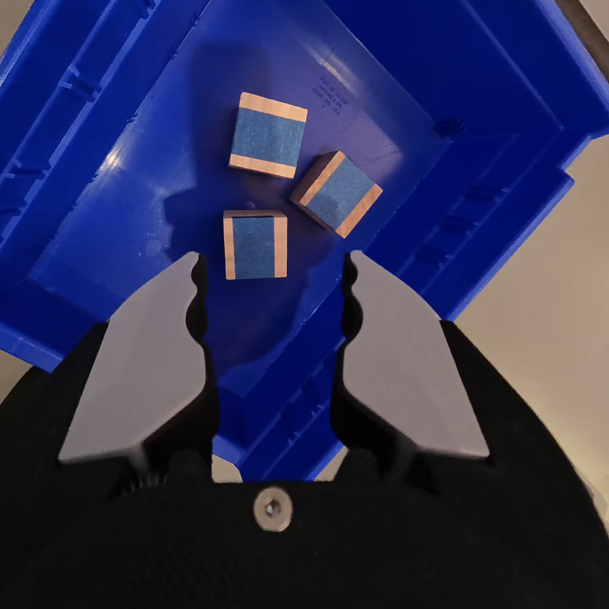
Which of pixel (49, 205) and pixel (326, 274) is at the front, depth-wise? Answer in JSON.
=> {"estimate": "pixel (49, 205)"}
depth of pixel (361, 118)
(Unit: mm) Answer in JSON.
=> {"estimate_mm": 227}
closest to cam between pixel (225, 512) and the blue bin at (442, 2)? Answer in JSON.
=> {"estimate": "pixel (225, 512)"}
Where along the depth axis is pixel (228, 24), counting from the camera in mm? Answer in JSON.
=> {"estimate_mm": 188}
Can you tell me whether pixel (337, 270) or pixel (97, 327) is closer to the camera? Answer in JSON.
=> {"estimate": "pixel (97, 327)"}
How far apart are pixel (97, 327) and pixel (326, 274) in real space, point to point in mm? Answer in JSON.
=> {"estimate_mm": 194}
Next, the distance between pixel (228, 24) and pixel (49, 205). (Unit: mm) Answer in JSON.
=> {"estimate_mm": 152}
